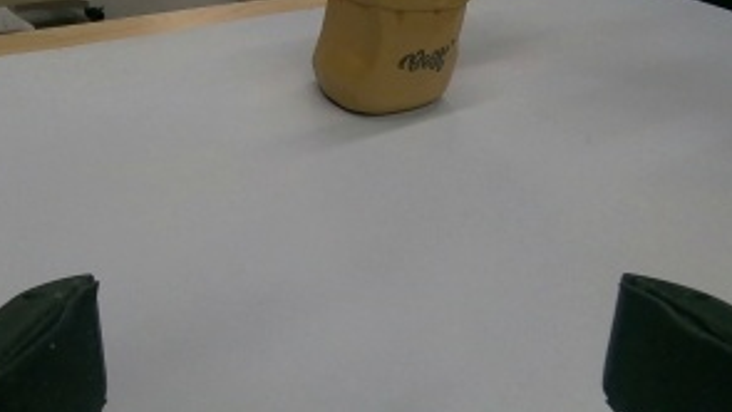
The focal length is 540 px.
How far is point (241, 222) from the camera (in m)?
0.236
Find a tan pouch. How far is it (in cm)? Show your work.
Pixel: (388, 43)
Edges: (318, 39), (457, 39)
Size in pixels = 457 - 318 = 139 px
True size ~ 7.8 cm
Distance from the camera = focal length * true size / size in pixels = 540 * 7.8 / 139 = 30.3 cm
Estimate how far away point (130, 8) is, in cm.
204.1
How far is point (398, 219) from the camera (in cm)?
24.5
